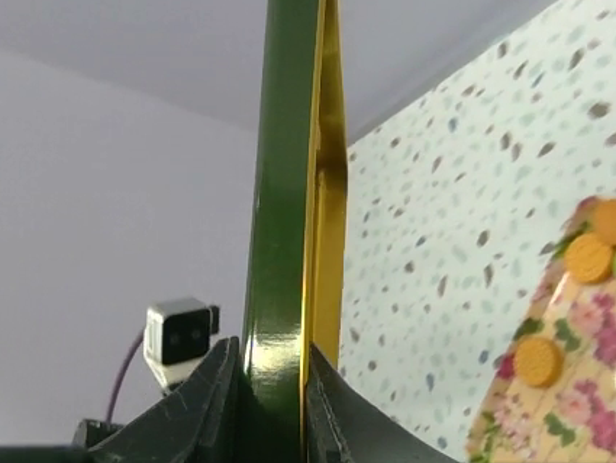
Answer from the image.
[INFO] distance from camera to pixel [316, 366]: 12 cm
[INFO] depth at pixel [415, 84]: 85 cm
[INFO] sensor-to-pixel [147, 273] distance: 86 cm
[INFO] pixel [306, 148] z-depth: 13 cm
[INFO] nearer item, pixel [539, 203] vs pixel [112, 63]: Pixel [539, 203]
